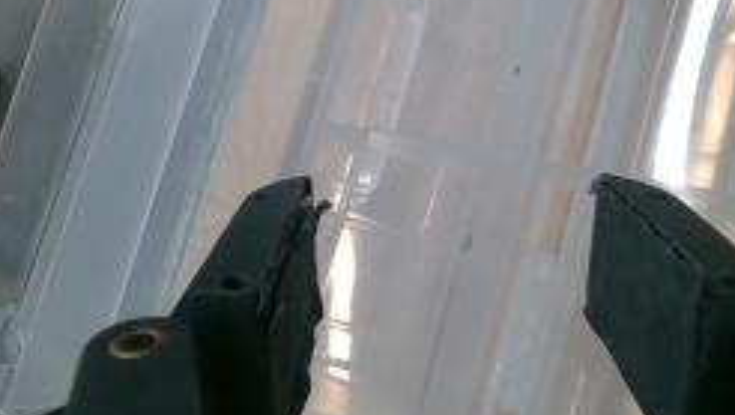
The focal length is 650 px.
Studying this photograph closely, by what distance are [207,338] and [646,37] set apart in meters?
0.288

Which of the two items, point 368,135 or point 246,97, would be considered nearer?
point 368,135

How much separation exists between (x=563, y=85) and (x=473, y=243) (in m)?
0.090

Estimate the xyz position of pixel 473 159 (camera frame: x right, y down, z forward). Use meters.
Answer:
(0.055, -0.025, 0.332)

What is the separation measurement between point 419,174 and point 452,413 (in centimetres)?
12.2

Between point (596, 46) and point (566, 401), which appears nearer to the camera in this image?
point (566, 401)

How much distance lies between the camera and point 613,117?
0.986 ft

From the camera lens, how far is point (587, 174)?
302 mm

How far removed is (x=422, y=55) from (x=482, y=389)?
0.594 ft

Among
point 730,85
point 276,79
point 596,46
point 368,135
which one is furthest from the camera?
point 276,79

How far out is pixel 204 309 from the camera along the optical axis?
73 mm

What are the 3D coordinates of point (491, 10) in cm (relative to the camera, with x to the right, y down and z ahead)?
(6.7, -10.6, 34.5)

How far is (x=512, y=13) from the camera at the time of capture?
33.8 centimetres

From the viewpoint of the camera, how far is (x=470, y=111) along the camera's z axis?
339mm

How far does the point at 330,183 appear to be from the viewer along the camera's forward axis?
37.3cm

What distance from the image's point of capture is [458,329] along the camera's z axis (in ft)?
1.042

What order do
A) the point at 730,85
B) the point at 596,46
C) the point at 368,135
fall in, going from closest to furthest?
the point at 730,85
the point at 596,46
the point at 368,135

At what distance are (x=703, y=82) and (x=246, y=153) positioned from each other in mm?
260

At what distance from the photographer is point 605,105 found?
30.4 centimetres

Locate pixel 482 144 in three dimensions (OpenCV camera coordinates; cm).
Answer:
(5.9, -3.2, 33.1)

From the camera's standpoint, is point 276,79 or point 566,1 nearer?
point 566,1

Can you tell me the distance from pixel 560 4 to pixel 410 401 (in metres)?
0.214

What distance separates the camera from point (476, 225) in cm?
32.4
